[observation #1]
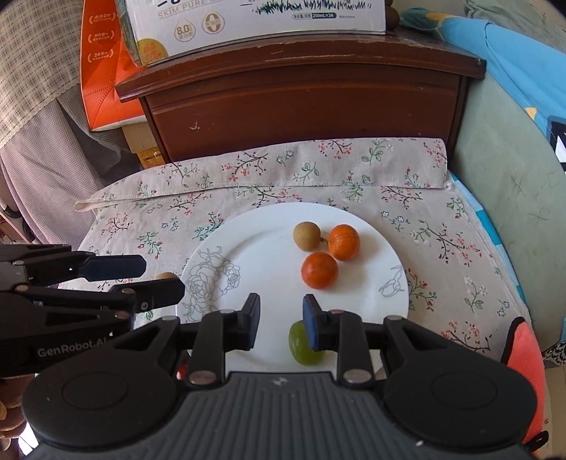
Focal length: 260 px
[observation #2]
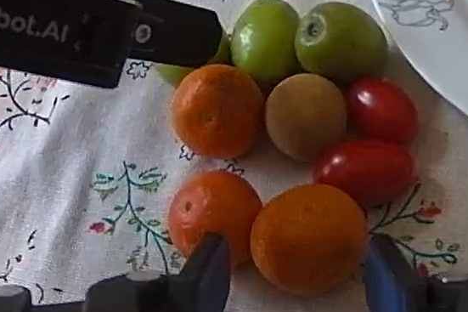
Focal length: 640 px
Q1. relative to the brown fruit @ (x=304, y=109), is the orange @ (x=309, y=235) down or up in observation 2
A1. down

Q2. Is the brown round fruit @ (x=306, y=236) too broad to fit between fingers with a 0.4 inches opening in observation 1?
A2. yes

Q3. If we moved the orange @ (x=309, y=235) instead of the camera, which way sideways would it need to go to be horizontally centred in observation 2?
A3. left

